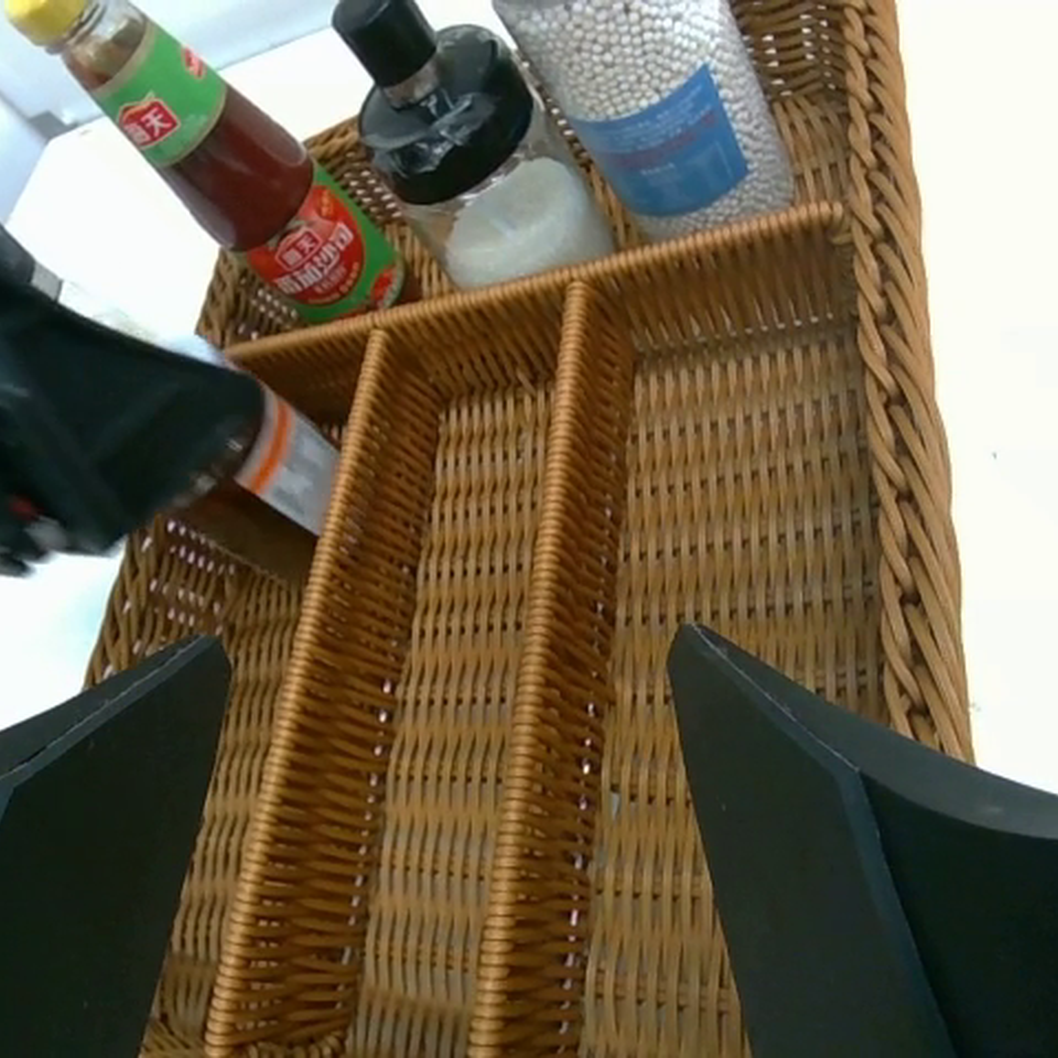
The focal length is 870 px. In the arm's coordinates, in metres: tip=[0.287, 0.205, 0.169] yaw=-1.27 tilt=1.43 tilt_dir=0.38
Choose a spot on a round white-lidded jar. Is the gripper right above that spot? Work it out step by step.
Round white-lidded jar: pixel (655, 87)
Spot straight below the gripper: (696, 814)
Gap right in the image ≈ 0.046 m (as if seen from straight overhead; perspective puts the point's pixel left of the landing spot)
Gap up in the image ≈ 0.183 m
Image right, in the arm's axes = (cos(yaw), sin(yaw)) = (cos(-1.27), sin(-1.27)) = (0.296, -0.955)
Image up, in the arm's axes = (-sin(yaw), cos(yaw)) = (0.955, 0.296)
Move = gap right × image right + gap up × image up = 0.046 × (0.296, -0.955) + 0.183 × (0.955, 0.296) = (0.188, 0.010) m
Goal = tip + move = (0.287, 0.205) + (0.188, 0.010) = (0.475, 0.215) m
Distance to move = √(0.188² + 0.010²) = 0.188 m
Lined up (within 0.02 m)? 0.188 ≥ 0.02, so no
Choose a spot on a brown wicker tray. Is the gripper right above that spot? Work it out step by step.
Brown wicker tray: pixel (607, 452)
Spot straight below the gripper: (696, 814)
Gap right in the image ≈ -0.006 m
Gap up in the image ≈ 0.116 m
Image right, in the arm's axes = (cos(yaw), sin(yaw)) = (cos(-1.27), sin(-1.27)) = (0.296, -0.955)
Image up, in the arm's axes = (-sin(yaw), cos(yaw)) = (0.955, 0.296)
Move = gap right × image right + gap up × image up = -0.006 × (0.296, -0.955) + 0.116 × (0.955, 0.296) = (0.109, 0.040) m
Goal = tip + move = (0.287, 0.205) + (0.109, 0.040) = (0.396, 0.245) m
Distance to move = √(0.109² + 0.040²) = 0.116 m
Lined up (within 0.02 m)? 0.116 ≥ 0.02, so no
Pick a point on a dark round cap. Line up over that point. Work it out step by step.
Dark round cap: pixel (391, 38)
Spot straight below the gripper: (696, 814)
Gap right in the image ≈ -0.018 m
Gap up in the image ≈ 0.200 m
Image right, in the arm's axes = (cos(yaw), sin(yaw)) = (cos(-1.27), sin(-1.27)) = (0.296, -0.955)
Image up, in the arm's axes = (-sin(yaw), cos(yaw)) = (0.955, 0.296)
Move = gap right × image right + gap up × image up = -0.018 × (0.296, -0.955) + 0.200 × (0.955, 0.296) = (0.186, 0.076) m
Goal = tip + move = (0.287, 0.205) + (0.186, 0.076) = (0.473, 0.281) m
Distance to move = √(0.186² + 0.076²) = 0.201 m
Already lined up (within 0.02 m)? 0.201 ≥ 0.02, so no
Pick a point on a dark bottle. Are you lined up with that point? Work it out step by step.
Dark bottle: pixel (239, 170)
Spot straight below the gripper: (696, 814)
Gap right in the image ≈ -0.104 m
Gap up in the image ≈ 0.223 m
Image right, in the arm's axes = (cos(yaw), sin(yaw)) = (cos(-1.27), sin(-1.27)) = (0.296, -0.955)
Image up, in the arm's axes = (-sin(yaw), cos(yaw)) = (0.955, 0.296)
Move = gap right × image right + gap up × image up = -0.104 × (0.296, -0.955) + 0.223 × (0.955, 0.296) = (0.182, 0.165) m
Goal = tip + move = (0.287, 0.205) + (0.182, 0.165) = (0.469, 0.370) m
Distance to move = √(0.182² + 0.165²) = 0.246 m
Lined up (within 0.02 m)? 0.246 ≥ 0.02, so no
